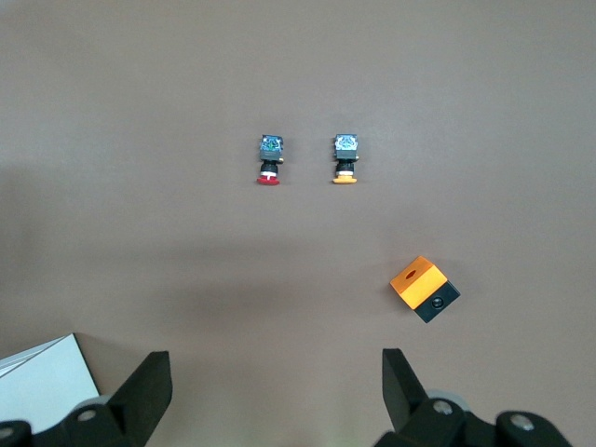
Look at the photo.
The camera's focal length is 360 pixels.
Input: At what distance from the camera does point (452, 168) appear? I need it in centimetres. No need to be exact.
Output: 61 cm
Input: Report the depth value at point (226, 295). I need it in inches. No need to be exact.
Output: 25 in
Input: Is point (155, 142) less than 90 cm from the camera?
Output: yep
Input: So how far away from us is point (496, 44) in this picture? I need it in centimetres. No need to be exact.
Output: 58 cm
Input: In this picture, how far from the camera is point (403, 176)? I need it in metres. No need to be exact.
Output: 0.61 m
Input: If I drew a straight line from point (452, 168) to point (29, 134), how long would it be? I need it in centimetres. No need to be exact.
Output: 73 cm
